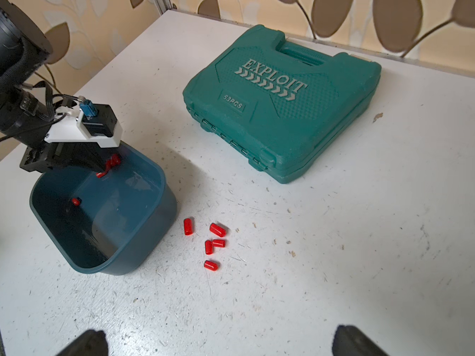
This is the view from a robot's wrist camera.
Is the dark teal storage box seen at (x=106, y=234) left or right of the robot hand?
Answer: left
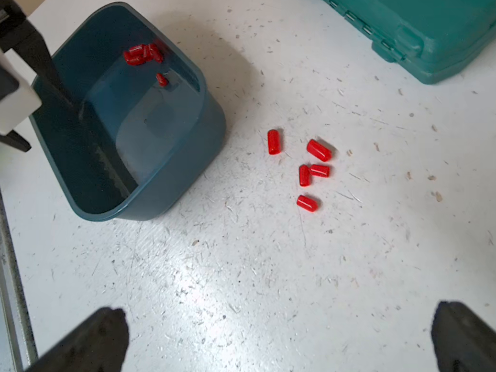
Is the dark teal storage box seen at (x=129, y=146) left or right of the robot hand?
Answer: left
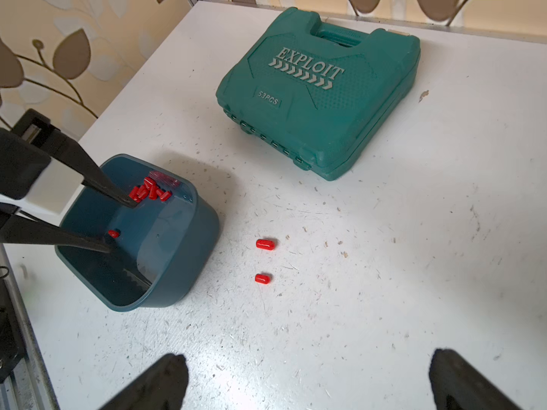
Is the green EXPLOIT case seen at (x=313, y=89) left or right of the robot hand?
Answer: right
